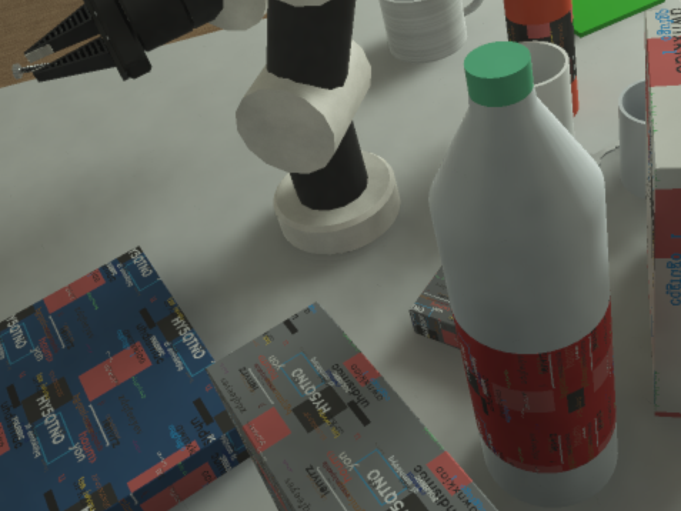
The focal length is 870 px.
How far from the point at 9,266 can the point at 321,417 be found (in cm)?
58.4

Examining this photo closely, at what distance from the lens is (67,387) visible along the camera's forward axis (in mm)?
689

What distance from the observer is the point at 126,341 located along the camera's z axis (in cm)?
71.0

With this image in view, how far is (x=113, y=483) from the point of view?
2.017 feet

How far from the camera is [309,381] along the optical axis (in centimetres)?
41.4

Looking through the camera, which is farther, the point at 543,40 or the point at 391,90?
the point at 391,90

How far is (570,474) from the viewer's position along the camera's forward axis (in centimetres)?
54.5

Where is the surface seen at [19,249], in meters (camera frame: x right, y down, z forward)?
(-0.331, -0.007, 0.896)

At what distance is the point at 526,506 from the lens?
0.57m

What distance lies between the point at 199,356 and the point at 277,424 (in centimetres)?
29.1

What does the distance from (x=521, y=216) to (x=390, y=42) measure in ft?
2.03

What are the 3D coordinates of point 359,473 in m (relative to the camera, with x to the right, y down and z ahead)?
(0.008, 0.091, 0.374)

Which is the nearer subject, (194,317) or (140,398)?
(140,398)

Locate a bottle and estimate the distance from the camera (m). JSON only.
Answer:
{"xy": [528, 284], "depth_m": 0.428}

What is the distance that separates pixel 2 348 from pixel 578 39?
0.66 metres

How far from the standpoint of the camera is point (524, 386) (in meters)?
0.49

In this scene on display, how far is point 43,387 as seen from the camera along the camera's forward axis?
695 millimetres
